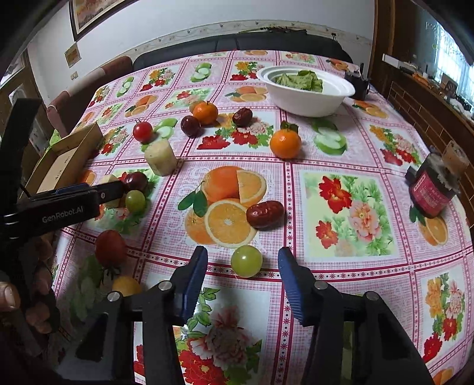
If the tomato at (x=110, y=247) were pushed straight toward the green grape at (x=246, y=261), which way would it move from the camera's view, right or left?
=> Right.
If the photo were flipped horizontally, which side would the tomato at (x=110, y=247) be on, left or right?
=> Right.
